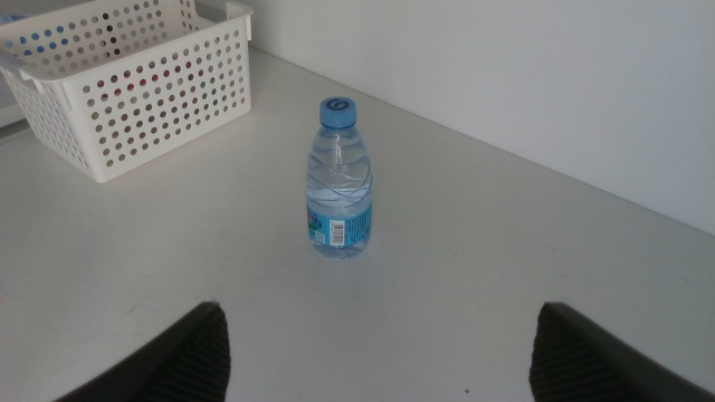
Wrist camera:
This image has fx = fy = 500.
Report the distance the bottle at (x=339, y=178) lies ahead of the fingertips along the gripper's heading. (in cm) Round it. Digits only. 33
Is my end effector aligned on the bottle at (x=339, y=178) inside 5 cm? True or false? False.
find the forward offset of the blue cap at (x=339, y=109) from the fingertips along the gripper's axis
(in cm) Round it. Digits only. 32
Hey, is the hand aimed at the blue cap at (x=339, y=109) to within about 4 cm? True or false? True.
